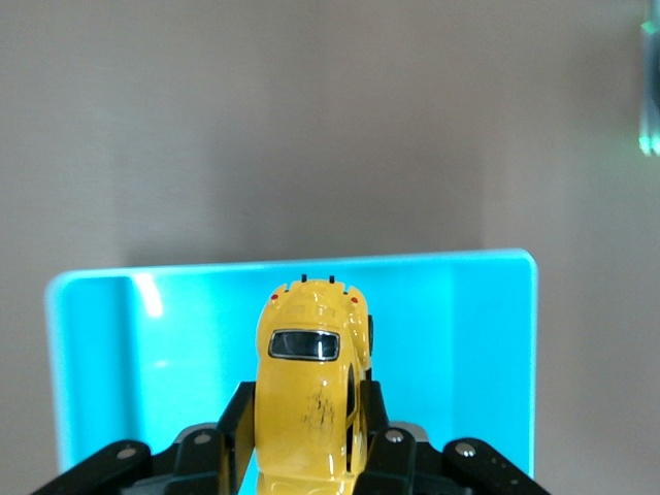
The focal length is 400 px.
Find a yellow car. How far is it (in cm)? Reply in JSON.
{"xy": [315, 332], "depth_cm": 14.4}
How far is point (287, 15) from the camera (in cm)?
34.4
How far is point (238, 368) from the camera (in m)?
0.34
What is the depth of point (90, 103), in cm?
30.5
